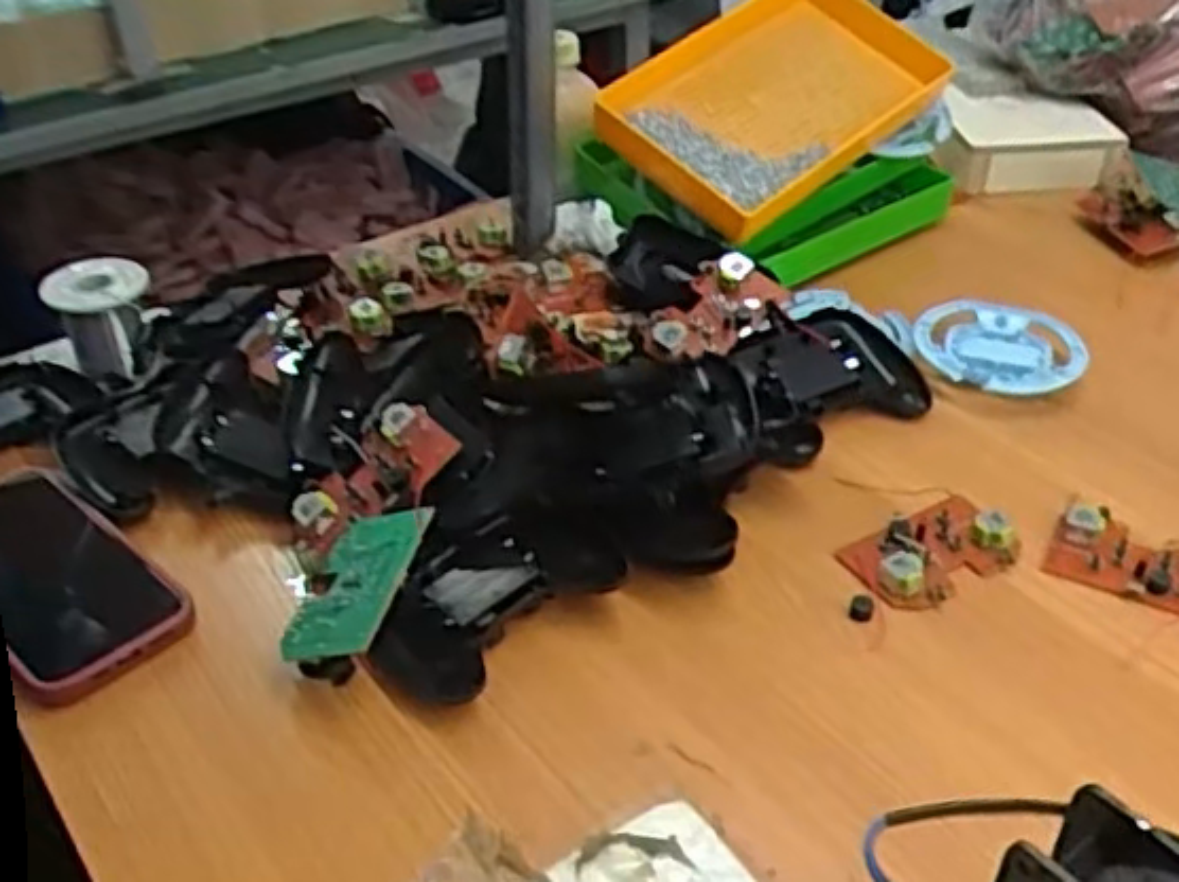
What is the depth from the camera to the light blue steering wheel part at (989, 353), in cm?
77.7
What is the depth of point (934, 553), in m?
0.625
